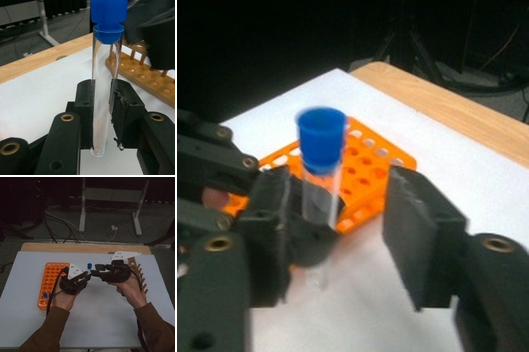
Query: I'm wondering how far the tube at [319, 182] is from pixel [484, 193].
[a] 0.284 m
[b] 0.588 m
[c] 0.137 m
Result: [a]
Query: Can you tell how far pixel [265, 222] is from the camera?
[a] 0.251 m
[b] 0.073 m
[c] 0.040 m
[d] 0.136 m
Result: [b]
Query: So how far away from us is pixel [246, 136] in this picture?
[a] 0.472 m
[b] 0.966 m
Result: [a]
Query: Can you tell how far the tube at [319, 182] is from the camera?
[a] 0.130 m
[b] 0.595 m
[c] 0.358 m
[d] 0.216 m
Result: [a]
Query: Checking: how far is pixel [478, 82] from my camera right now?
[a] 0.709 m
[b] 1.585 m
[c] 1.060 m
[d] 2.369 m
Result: [b]
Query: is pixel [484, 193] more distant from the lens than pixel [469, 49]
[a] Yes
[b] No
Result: [b]
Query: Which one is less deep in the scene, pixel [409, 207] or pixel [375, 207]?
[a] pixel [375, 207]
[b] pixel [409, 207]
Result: [b]
